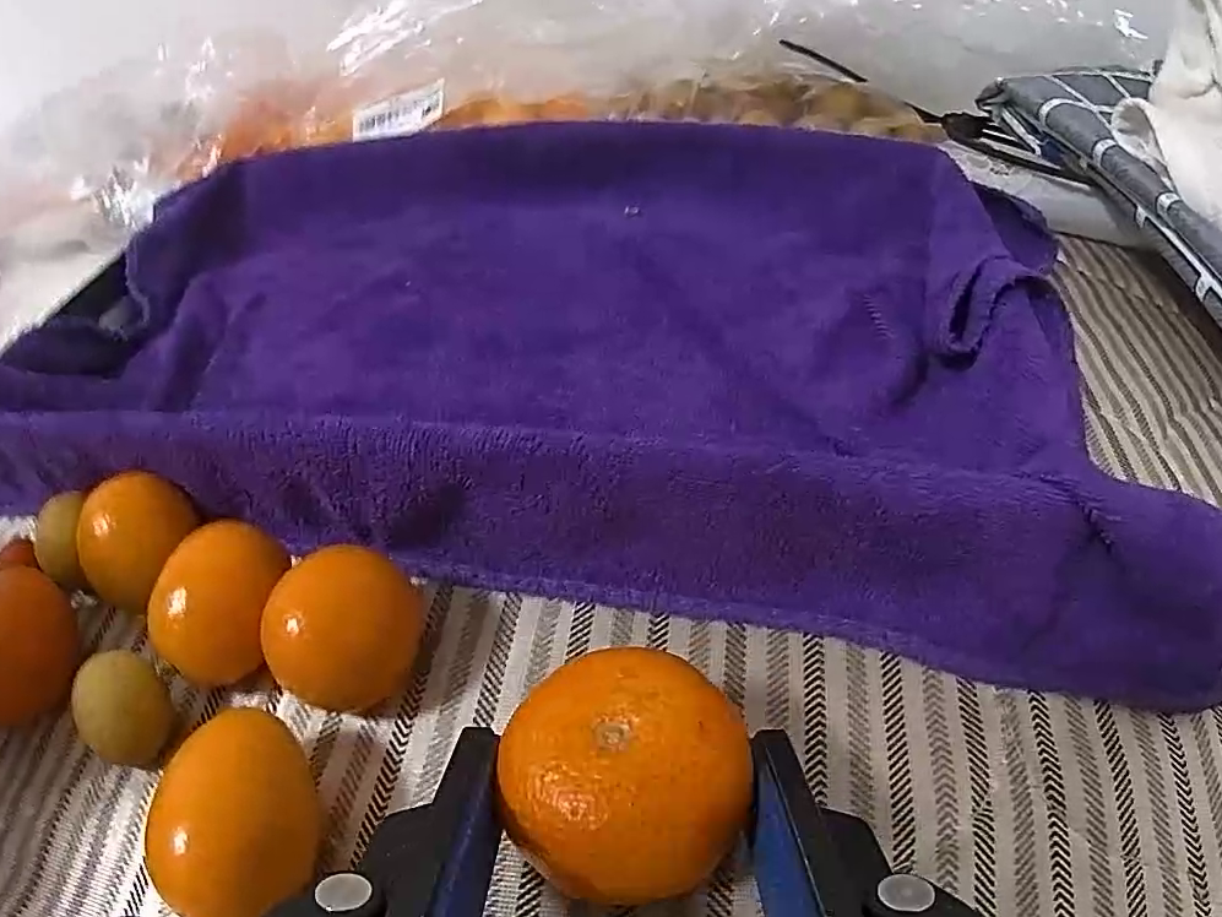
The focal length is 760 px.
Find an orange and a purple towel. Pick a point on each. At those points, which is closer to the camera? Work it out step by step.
Orange: pixel (625, 760), depth ~ 10.0 cm
Purple towel: pixel (721, 373), depth ~ 19.9 cm
Depths: 10.0 < 19.9
Closer: orange
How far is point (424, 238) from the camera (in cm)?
27.8
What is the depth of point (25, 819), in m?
0.126
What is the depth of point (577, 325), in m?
0.222
